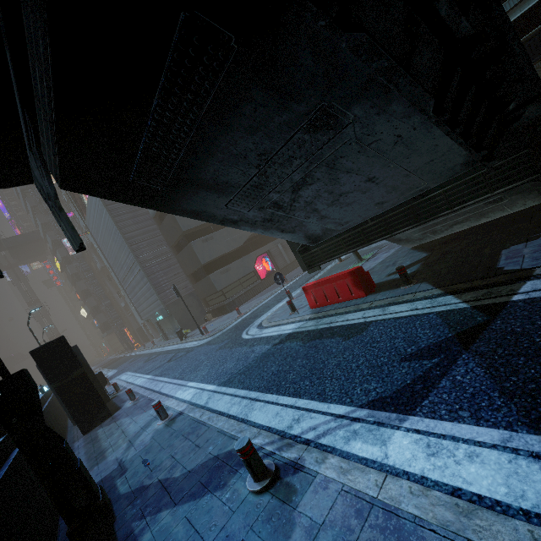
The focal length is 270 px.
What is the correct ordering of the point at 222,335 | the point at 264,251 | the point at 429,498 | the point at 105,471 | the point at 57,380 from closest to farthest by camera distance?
the point at 429,498 < the point at 105,471 < the point at 57,380 < the point at 222,335 < the point at 264,251

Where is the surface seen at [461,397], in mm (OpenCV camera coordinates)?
(2349, 1561, 3318)

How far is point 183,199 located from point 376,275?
24.7 feet

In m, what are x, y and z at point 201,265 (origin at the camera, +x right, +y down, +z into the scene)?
(-5.58, -0.44, 21.89)

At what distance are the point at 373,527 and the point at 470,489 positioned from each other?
3.09ft

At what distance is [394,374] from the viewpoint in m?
4.39

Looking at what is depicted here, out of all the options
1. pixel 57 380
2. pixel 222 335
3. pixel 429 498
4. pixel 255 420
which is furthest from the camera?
pixel 222 335

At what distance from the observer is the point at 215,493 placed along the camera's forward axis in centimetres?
399

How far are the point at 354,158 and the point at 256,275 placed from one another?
20.7m

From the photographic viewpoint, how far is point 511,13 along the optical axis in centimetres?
970

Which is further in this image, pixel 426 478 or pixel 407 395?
pixel 407 395

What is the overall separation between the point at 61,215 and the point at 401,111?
574 centimetres

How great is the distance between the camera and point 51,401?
46.7 feet

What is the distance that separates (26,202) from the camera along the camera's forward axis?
1687 inches

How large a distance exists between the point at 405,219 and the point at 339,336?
3174 mm

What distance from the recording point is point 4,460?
536 centimetres

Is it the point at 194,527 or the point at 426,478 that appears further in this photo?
the point at 194,527

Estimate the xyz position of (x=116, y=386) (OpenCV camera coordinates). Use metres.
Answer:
(-8.75, 6.59, 15.34)

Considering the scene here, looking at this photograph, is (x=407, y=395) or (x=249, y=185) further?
(x=249, y=185)

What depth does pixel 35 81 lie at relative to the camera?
319 cm

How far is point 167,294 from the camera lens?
23359 mm

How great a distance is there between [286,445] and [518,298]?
14.8 ft

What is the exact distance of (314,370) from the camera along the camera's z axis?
19.2ft
